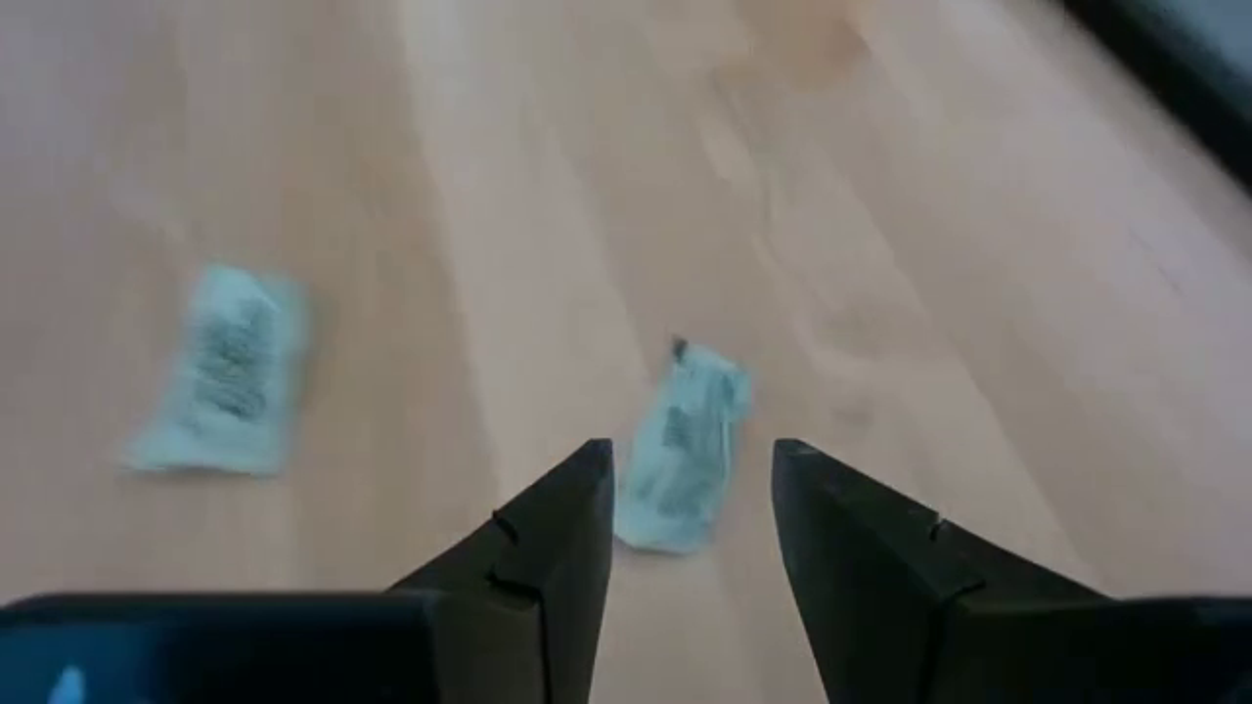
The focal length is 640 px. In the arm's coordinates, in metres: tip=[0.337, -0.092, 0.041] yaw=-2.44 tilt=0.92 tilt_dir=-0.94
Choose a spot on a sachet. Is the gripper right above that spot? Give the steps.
Sachet: pixel (685, 454)
Going straight down, the gripper lands at: (652, 545)
Gap right in the picture ≈ 0.009 m
Gap up in the picture ≈ 0.024 m
Picture right, in the arm's axes = (cos(yaw), sin(yaw)) = (cos(-2.44), sin(-2.44)) = (-0.764, -0.645)
Picture up, in the arm's axes = (-sin(yaw), cos(yaw)) = (0.645, -0.764)
Move = gap right × picture right + gap up × picture up = 0.009 × (-0.764, -0.645) + 0.024 × (0.645, -0.764) = (0.009, -0.024) m
Target = tip + move = (0.337, -0.092) + (0.009, -0.024) = (0.346, -0.116) m
Length of the move = √(0.009² + (-0.024)²) = 0.026 m
Lined up (within 0.02 m)? 0.026 ≥ 0.02, so no
